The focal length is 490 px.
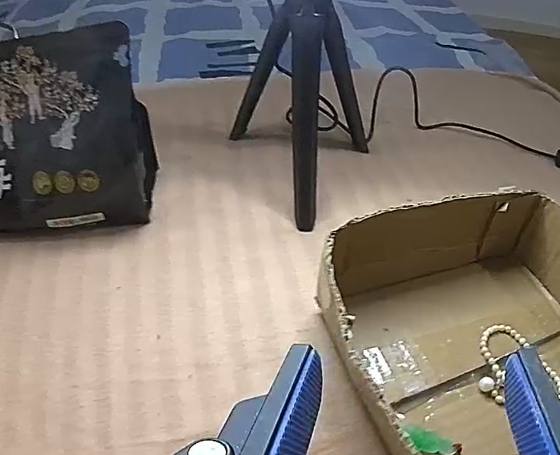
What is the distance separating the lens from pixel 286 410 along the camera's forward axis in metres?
0.096

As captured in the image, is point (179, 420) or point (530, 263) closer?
point (179, 420)

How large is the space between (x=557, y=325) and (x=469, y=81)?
0.383 metres

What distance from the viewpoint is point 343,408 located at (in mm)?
261

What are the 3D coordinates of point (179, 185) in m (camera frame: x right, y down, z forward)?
(-0.083, -0.034, 0.401)

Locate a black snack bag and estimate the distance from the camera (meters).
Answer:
(16,130), 0.314 meters

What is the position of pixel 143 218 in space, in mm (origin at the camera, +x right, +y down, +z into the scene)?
(-105, -7, 365)

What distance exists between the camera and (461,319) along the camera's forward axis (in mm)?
296

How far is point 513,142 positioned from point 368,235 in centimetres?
27.7

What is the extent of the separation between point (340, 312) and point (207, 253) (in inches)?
5.62

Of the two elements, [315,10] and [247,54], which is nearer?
[315,10]

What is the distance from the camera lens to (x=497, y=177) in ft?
1.394

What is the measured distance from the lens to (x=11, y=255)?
0.341 metres

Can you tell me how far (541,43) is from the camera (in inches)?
65.20

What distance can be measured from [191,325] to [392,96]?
0.353 metres

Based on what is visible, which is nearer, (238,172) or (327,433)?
(327,433)

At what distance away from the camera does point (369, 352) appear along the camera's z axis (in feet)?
0.919

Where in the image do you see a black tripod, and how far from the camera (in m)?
[304, 82], 0.338 m

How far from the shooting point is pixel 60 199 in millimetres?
338
